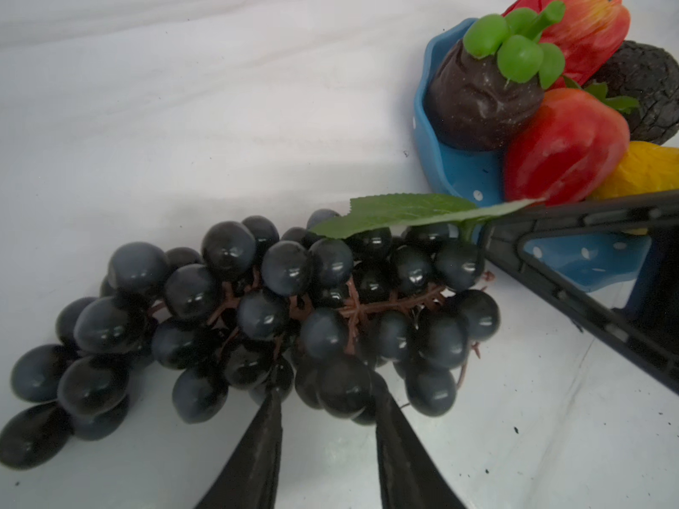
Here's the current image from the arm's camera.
Prompt: Could you work out how far sideways the hand must move to line up with the fruit bowl near (596,260), in cm? Leave out the unit. Use signs: + is right.
Response: +17.7

Prompt: With 5 cm more along my pointing direction, would I still be short of the fruit bowl near (596,260)? Return a boolean.
Response: true

